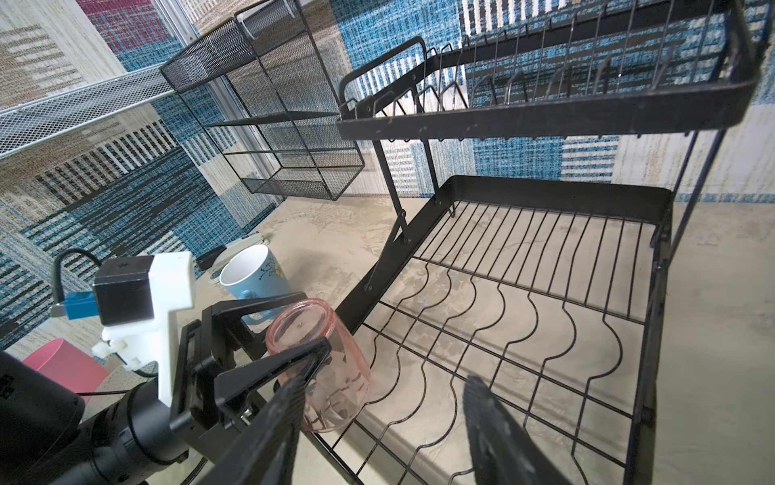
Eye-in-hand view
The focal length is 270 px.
**If something struck the light-blue mug seen at (251,277) on its left as seen in the photo, would the light-blue mug seen at (251,277) move toward the middle or the edge of the frame?**
the middle

**After the wrist spins the camera 360 degrees about its viewing axis, where does the light-blue mug seen at (251,277) appear, left or right?**
left

